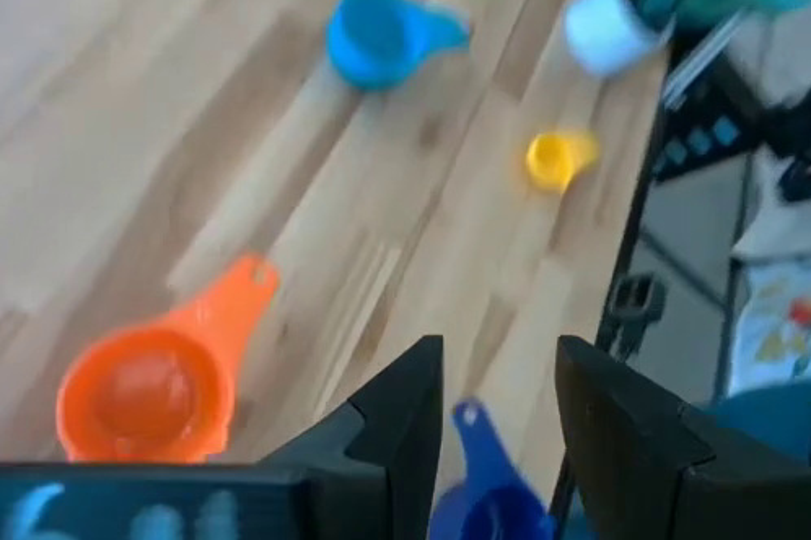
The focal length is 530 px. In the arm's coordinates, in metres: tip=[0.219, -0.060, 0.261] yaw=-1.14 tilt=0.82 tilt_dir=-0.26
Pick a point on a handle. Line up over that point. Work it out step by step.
Handle: pixel (219, 316)
Spot straight below the gripper: (231, 392)
Offset right in the image ≈ -0.019 m
Offset up in the image ≈ 0.042 m
Image right, in the arm's axes = (cos(yaw), sin(yaw)) = (cos(-1.14), sin(-1.14)) = (0.418, -0.909)
Image up, in the arm's axes = (-sin(yaw), cos(yaw)) = (0.909, 0.418)
Move = offset right × image right + offset up × image up = -0.019 × (0.418, -0.909) + 0.042 × (0.909, 0.418) = (0.030, 0.035) m
New position = tip + move = (0.219, -0.060) + (0.030, 0.035) = (0.249, -0.025) m
Length of the move = √(0.030² + 0.035²) = 0.046 m
Lined up to begin with (within 0.02 m)? 0.046 ≥ 0.02, so no
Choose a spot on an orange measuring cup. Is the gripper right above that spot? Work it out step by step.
Orange measuring cup: pixel (147, 392)
Spot straight below the gripper: (231, 392)
Offset right in the image ≈ -0.048 m
Offset up in the image ≈ -0.001 m
Image right, in the arm's axes = (cos(yaw), sin(yaw)) = (cos(-1.14), sin(-1.14)) = (0.418, -0.909)
Image up, in the arm's axes = (-sin(yaw), cos(yaw)) = (0.909, 0.418)
Move = offset right × image right + offset up × image up = -0.048 × (0.418, -0.909) + (-0.001) × (0.909, 0.418) = (-0.021, 0.043) m
New position = tip + move = (0.219, -0.060) + (-0.021, 0.043) = (0.198, -0.017) m
Length of the move = √((-0.021)² + 0.043²) = 0.048 m
Lined up (within 0.02 m)? 0.048 ≥ 0.02, so no
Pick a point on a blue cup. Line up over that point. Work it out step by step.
Blue cup: pixel (388, 31)
Spot straight below the gripper: (231, 392)
Offset right in the image ≈ 0.087 m
Offset up in the image ≈ 0.288 m
Image right, in the arm's axes = (cos(yaw), sin(yaw)) = (cos(-1.14), sin(-1.14)) = (0.418, -0.909)
Image up, in the arm's axes = (-sin(yaw), cos(yaw)) = (0.909, 0.418)
Move = offset right × image right + offset up × image up = 0.087 × (0.418, -0.909) + 0.288 × (0.909, 0.418) = (0.298, 0.041) m
New position = tip + move = (0.219, -0.060) + (0.298, 0.041) = (0.517, -0.019) m
Length of the move = √(0.298² + 0.041²) = 0.301 m
Lined up to begin with (within 0.02 m)? 0.301 ≥ 0.02, so no
